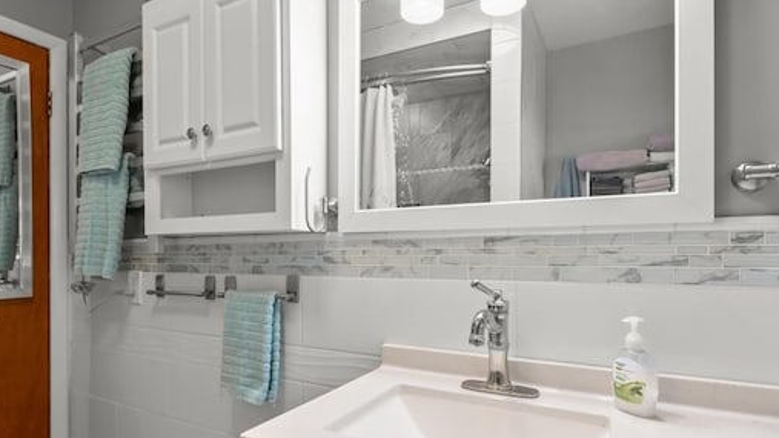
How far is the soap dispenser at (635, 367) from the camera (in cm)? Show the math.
Edges: (635, 316), (635, 416)
Actual size: about 17.7 cm
Apparent size = 416 - 316 = 100 px
Focal length: about 430 px
Distance = focal length * actual size / apparent size = 430 * 17.7 / 100 = 76.1 cm
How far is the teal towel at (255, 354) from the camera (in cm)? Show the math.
Edges: (253, 291), (250, 404)
Actual size: about 32.0 cm
Apparent size = sqrt((253 - 250)^2 + (404 - 291)^2) = 113 px
Distance = focal length * actual size / apparent size = 430 * 32.0 / 113 = 121.8 cm
